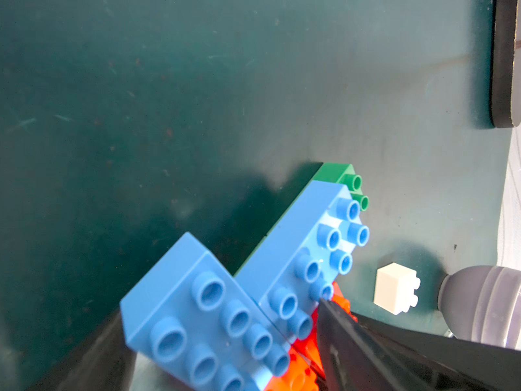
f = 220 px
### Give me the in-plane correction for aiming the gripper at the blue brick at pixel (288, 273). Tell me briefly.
Go 23 millimetres to the right and 20 millimetres up.

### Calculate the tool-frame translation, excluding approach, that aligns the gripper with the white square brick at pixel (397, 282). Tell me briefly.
Go 144 millimetres to the right and 64 millimetres down.

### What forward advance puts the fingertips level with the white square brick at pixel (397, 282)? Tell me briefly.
72 millimetres ahead.

